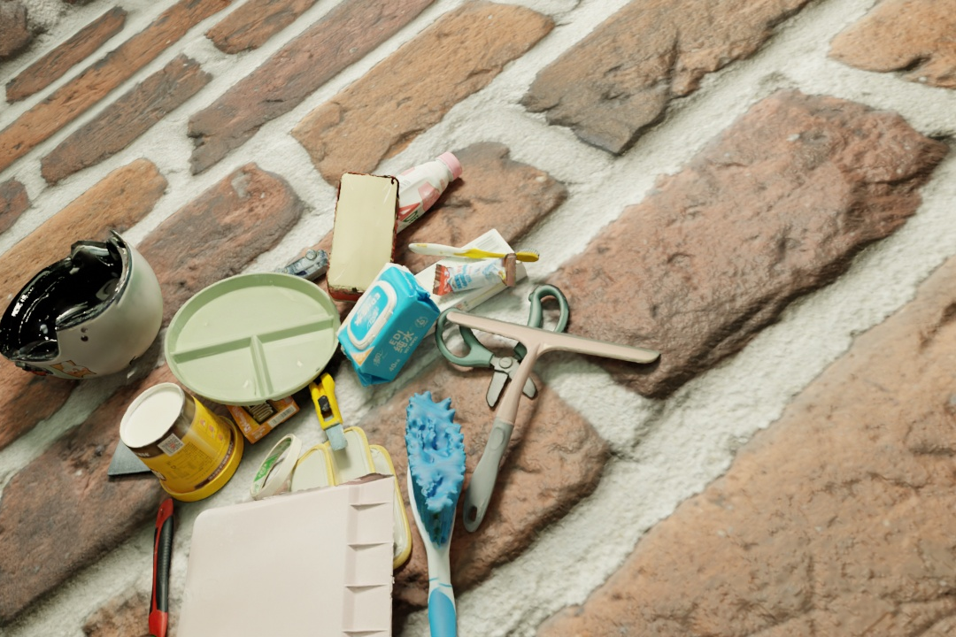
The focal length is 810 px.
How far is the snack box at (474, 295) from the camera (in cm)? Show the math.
Edge pixels: (430, 297), (511, 249)
Actual span ~ 12.0 cm
Span in the image = sqrt((511 - 430)**2 + (297 - 249)**2) = 94 px
Depth = focal length * actual span / span in the image = 810 * 12.0 / 94 = 103.4 cm
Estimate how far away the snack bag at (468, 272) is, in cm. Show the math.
Edge pixels: (433, 281), (515, 269)
Actual span ~ 10.2 cm
Span in the image = sqrt((515 - 433)**2 + (281 - 269)**2) = 83 px
Depth = focal length * actual span / span in the image = 810 * 10.2 / 83 = 99.5 cm
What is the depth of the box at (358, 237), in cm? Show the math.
Edge pixels: (371, 174), (356, 301)
Actual span ~ 16.9 cm
Span in the image = sqrt((371 - 356)**2 + (301 - 174)**2) = 128 px
Depth = focal length * actual span / span in the image = 810 * 16.9 / 128 = 106.9 cm
